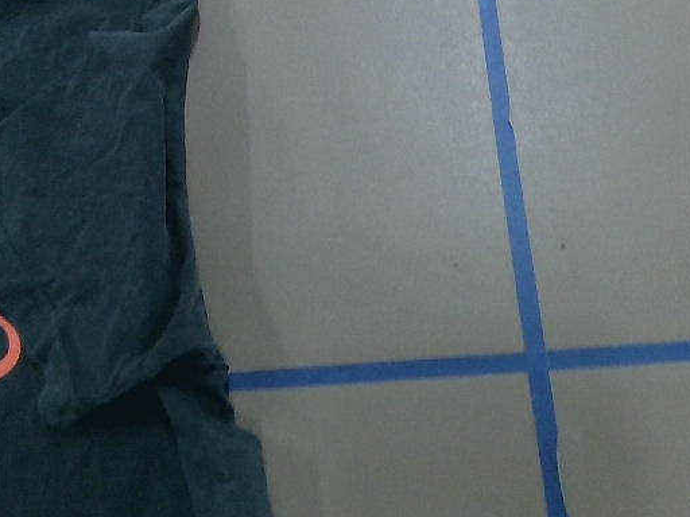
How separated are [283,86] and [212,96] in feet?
0.146

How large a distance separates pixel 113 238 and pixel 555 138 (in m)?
0.247

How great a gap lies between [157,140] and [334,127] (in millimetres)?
100

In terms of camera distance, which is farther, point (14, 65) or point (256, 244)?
point (14, 65)

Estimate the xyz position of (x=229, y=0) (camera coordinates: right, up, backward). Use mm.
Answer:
(-73, 164, -390)

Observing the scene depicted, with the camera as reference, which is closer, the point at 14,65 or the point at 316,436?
the point at 316,436

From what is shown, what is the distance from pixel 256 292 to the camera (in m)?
0.335

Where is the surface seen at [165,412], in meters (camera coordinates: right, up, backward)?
(-0.092, -0.079, -0.321)

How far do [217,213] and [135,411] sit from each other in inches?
4.48

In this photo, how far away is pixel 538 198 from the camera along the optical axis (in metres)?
0.326

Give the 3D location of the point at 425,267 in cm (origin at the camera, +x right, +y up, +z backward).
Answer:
(4.2, -0.4, -32.4)

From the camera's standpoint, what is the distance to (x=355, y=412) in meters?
0.309

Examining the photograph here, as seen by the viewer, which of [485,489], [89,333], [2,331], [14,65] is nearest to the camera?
[485,489]

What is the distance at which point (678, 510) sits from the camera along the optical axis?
0.278m

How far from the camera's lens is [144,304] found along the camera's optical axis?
0.316 metres

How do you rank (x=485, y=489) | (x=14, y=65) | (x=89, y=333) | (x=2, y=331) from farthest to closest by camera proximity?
1. (x=14, y=65)
2. (x=2, y=331)
3. (x=89, y=333)
4. (x=485, y=489)

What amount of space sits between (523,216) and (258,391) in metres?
0.164

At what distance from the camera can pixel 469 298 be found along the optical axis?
31.7 centimetres

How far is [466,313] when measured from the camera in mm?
315

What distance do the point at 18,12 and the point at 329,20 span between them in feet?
0.685

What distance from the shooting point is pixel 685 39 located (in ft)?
1.111

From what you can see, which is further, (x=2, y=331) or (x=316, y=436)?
(x=2, y=331)

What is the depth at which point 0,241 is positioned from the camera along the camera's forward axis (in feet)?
1.171
